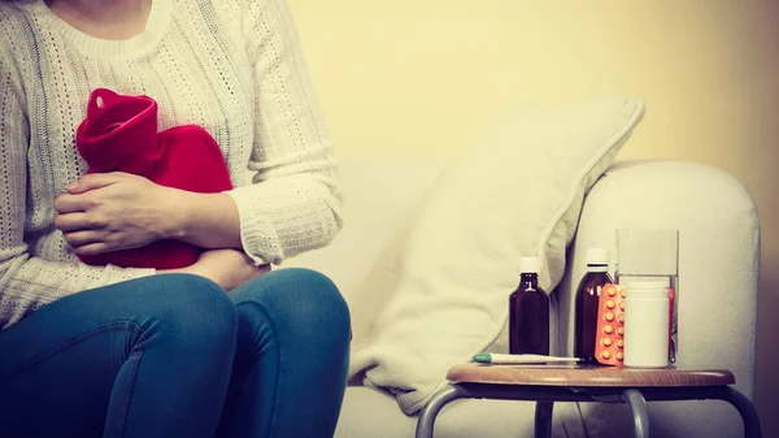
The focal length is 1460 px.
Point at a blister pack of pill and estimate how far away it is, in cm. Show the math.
Position in the image: (610, 326)
Edges: (609, 364), (612, 285)
Apparent size = sqrt((612 - 609)^2 + (364 - 285)^2) = 79 px
Physical size ≈ 8.4 cm
Distance = focal length * physical size / apparent size = 1460 * 8.4 / 79 = 155.2 cm
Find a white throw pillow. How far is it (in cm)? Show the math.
Position in the image: (486, 238)
Edges: (374, 384), (603, 98)
Apparent size = sqrt((603 - 374)^2 + (384 - 98)^2) = 366 px
Physical size ≈ 45.3 cm
Distance = focal length * physical size / apparent size = 1460 * 45.3 / 366 = 180.7 cm
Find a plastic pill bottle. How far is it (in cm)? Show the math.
Position in the image: (647, 325)
Edges: (645, 367), (647, 281)
Apparent size = sqrt((647 - 645)^2 + (367 - 281)^2) = 86 px
Physical size ≈ 8.9 cm
Distance = focal length * physical size / apparent size = 1460 * 8.9 / 86 = 151.1 cm
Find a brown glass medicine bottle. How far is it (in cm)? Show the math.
Position in the image: (590, 303)
Edges: (582, 359), (599, 248)
Apparent size = sqrt((599 - 582)^2 + (359 - 248)^2) = 112 px
Physical size ≈ 12.2 cm
Distance = focal length * physical size / apparent size = 1460 * 12.2 / 112 = 159.0 cm
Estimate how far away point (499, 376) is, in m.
1.46
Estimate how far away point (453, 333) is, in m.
1.76
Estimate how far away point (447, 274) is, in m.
1.81
